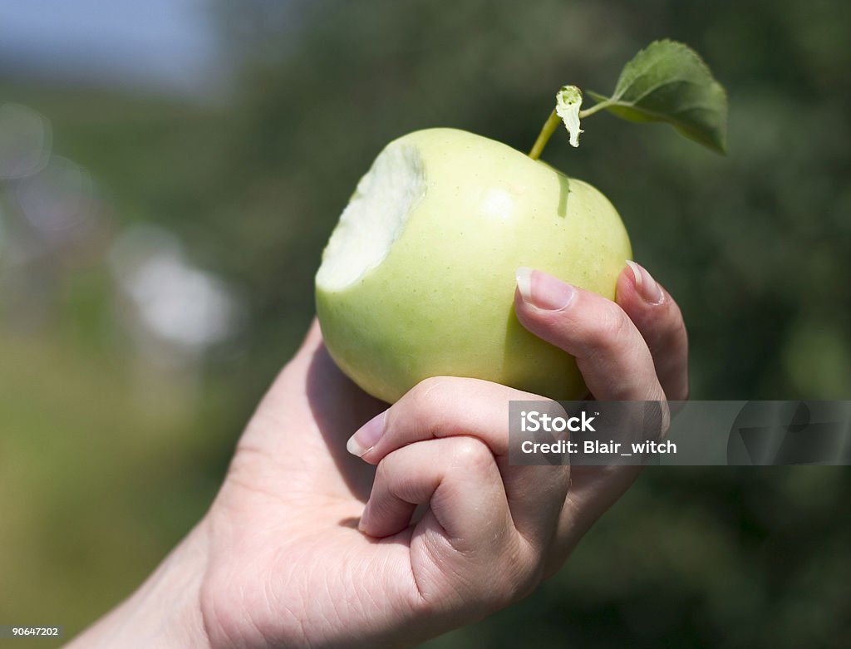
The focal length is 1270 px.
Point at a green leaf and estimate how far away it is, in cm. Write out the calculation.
Location: (671, 93)
Edges: (621, 72), (725, 116)
Apparent size = √((725 - 621)² + (116 - 72)²) = 113 px
True size ≈ 2.8 cm
Distance from the camera = focal length · true size / apparent size = 1270 · 2.8 / 113 = 31.5 cm
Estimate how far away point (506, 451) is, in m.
0.284
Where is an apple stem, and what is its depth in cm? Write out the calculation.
Location: (555, 124)
Edges: (528, 153), (609, 100)
Apparent size = √((609 - 528)² + (153 - 100)²) = 97 px
True size ≈ 2.4 cm
Distance from the camera = focal length · true size / apparent size = 1270 · 2.4 / 97 = 31.4 cm
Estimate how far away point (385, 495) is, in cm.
29.4
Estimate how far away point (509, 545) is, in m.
0.291
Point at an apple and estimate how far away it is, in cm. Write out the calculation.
Location: (483, 233)
Edges: (332, 356), (707, 70)
Apparent size = √((707 - 332)² + (356 - 70)²) = 472 px
True size ≈ 11.1 cm
Distance from the camera = focal length · true size / apparent size = 1270 · 11.1 / 472 = 29.9 cm
